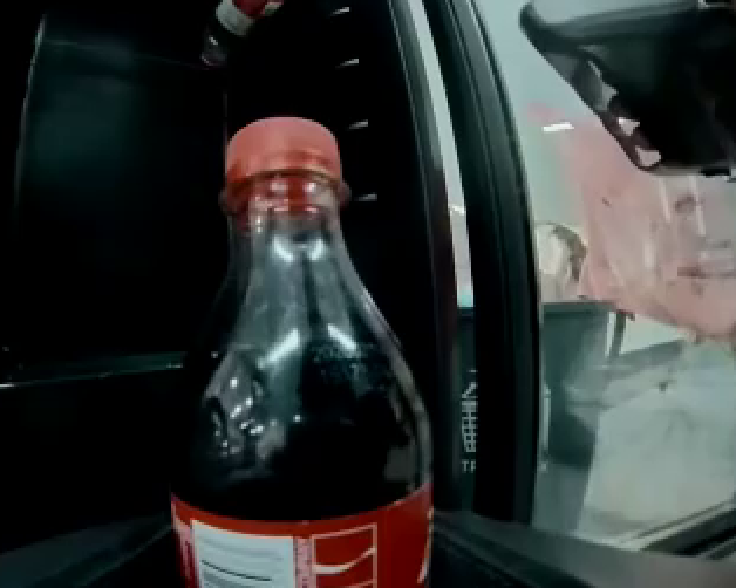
Which of point (66, 69) and point (153, 59) is the camera farther from?
I'd go with point (153, 59).
Depth of point (139, 104) from the viewer?
39.1 centimeters from the camera.
Could you work out the distance between point (139, 104) and point (221, 12)?
My estimate is 16.4 centimeters.
distance camera point (235, 38)
That's 41.1 centimeters.
How far does the camera sit from point (221, 12)?
About 37.8 centimeters.
Tell me how far into the scene point (418, 193) sits, measured from the camera.
Roughly 28.0 centimeters from the viewpoint.
Using depth, how far is point (418, 193) from point (235, 38)?
Somewhere around 36.9 centimeters.
What distance separates point (491, 167) from the camera?
24.8 centimeters.
